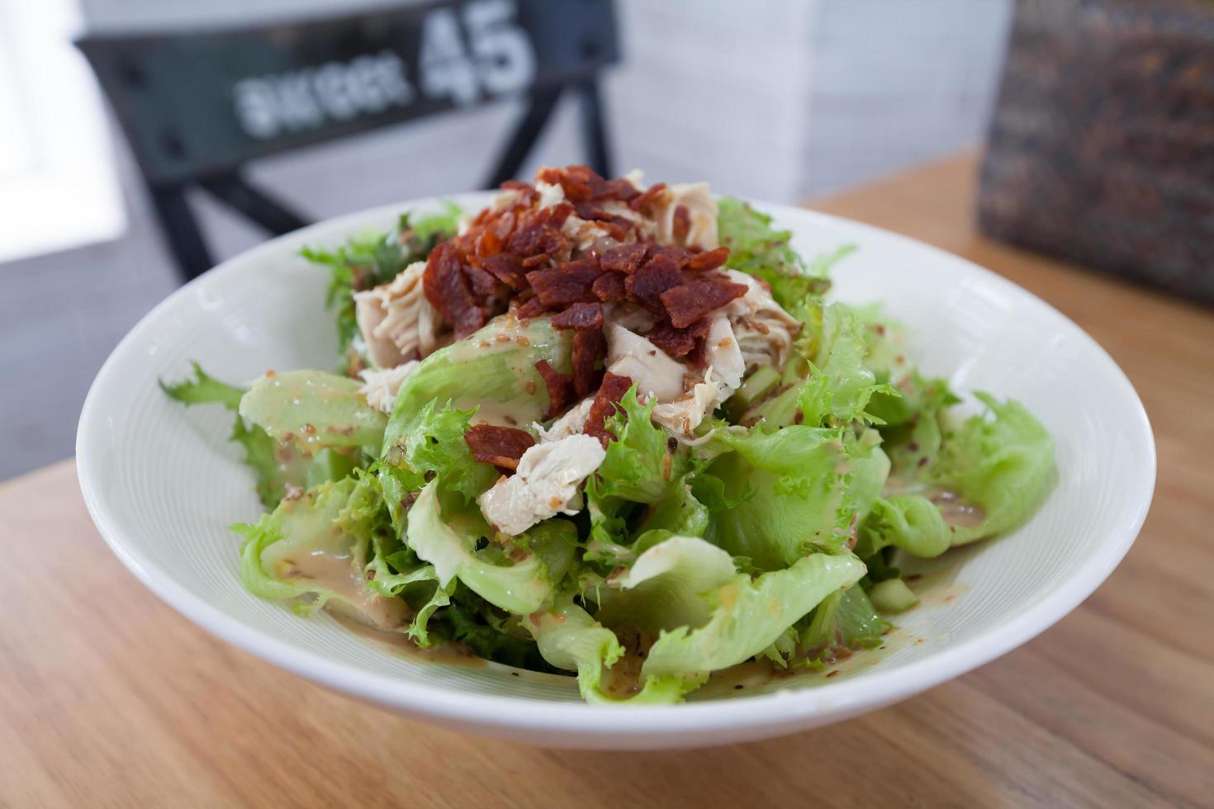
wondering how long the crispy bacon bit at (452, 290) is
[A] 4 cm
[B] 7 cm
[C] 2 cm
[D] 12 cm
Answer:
C
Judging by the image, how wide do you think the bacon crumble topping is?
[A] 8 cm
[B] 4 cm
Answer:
A
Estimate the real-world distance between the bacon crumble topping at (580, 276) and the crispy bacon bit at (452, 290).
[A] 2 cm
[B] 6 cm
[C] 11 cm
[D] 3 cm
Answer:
D
